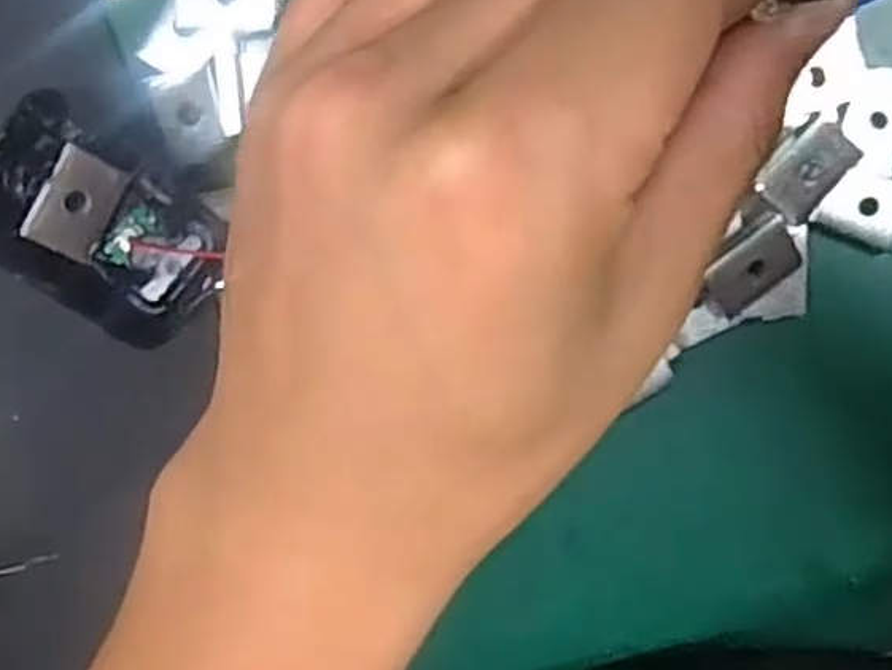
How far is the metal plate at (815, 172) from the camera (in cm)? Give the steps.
Opposite edges: (839, 126), (769, 208)
True span ≈ 3.0 cm
Span in the image = sqrt((839 - 769)^2 + (208 - 126)^2) = 108 px
Focal length ≈ 990 px
Depth = focal length * true span / span in the image = 990 * 3.0 / 108 = 27.5 cm
